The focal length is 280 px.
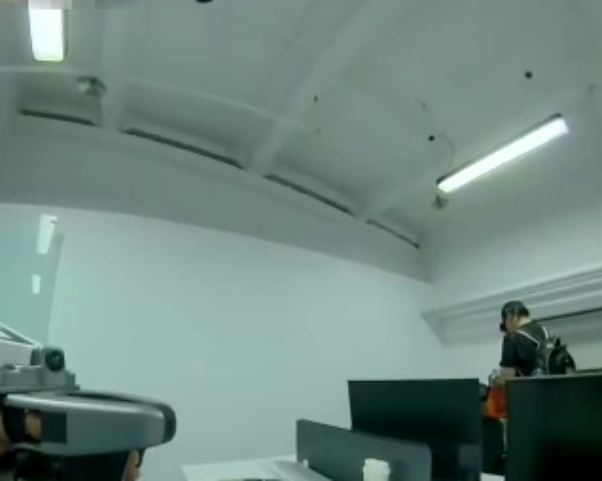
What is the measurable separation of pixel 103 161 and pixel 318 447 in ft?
8.822

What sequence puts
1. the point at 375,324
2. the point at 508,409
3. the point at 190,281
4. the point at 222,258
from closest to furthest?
the point at 508,409, the point at 190,281, the point at 222,258, the point at 375,324

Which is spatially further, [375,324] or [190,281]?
[375,324]

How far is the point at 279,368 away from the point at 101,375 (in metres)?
1.394

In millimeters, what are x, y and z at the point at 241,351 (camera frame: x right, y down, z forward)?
(-465, 854, 2093)

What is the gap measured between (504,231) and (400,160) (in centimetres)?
166.2

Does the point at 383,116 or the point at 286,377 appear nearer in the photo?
the point at 286,377

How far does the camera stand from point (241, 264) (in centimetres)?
247.1

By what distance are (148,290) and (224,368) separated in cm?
82.6

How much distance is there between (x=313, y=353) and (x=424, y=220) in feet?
9.069

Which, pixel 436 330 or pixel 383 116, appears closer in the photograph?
pixel 383 116

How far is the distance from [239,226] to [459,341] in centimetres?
326.8

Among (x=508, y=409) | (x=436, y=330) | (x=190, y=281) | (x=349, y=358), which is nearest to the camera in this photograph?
(x=508, y=409)

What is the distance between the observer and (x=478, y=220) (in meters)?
3.820

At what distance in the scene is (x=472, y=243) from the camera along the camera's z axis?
3.810m

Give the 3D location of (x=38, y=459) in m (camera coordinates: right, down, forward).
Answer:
(-0.198, 0.148, 0.117)

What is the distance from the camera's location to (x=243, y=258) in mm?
2513

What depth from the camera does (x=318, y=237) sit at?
10.532 feet

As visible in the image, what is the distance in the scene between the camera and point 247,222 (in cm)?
273.9

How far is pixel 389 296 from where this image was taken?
136.91 inches

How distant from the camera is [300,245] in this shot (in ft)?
9.815

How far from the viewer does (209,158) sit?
279.9 cm

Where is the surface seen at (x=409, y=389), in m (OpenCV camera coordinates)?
(0.442, 0.547, 0.986)
